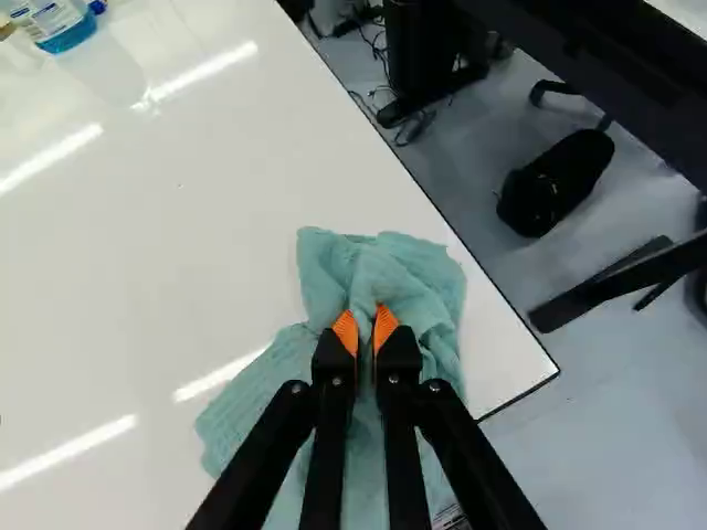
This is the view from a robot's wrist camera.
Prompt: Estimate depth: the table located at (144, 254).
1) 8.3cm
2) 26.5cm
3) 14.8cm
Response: 2) 26.5cm

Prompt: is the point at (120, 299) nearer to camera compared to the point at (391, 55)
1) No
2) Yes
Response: 2) Yes

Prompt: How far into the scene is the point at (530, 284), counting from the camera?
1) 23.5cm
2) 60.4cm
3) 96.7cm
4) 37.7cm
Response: 3) 96.7cm

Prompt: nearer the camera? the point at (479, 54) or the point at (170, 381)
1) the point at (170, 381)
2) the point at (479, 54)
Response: 1) the point at (170, 381)

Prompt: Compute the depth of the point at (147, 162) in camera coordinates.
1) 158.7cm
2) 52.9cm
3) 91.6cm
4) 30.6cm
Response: 4) 30.6cm

